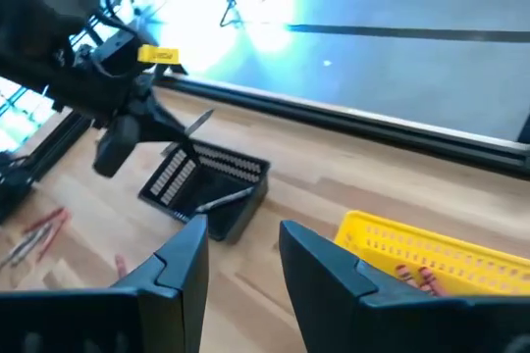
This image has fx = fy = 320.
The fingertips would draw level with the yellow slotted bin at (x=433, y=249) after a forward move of 13.7 cm.
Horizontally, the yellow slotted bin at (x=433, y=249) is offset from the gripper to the right.
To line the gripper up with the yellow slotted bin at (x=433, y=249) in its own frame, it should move 17.1 cm to the right and 9.9 cm down.
